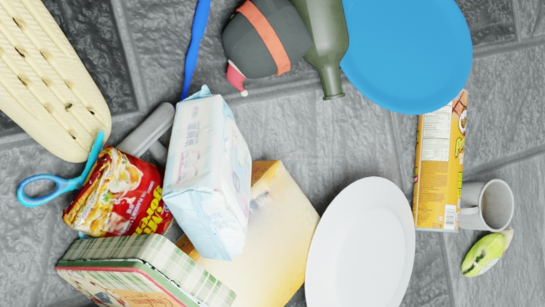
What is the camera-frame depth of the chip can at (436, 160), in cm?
117.5
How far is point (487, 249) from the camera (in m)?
1.24
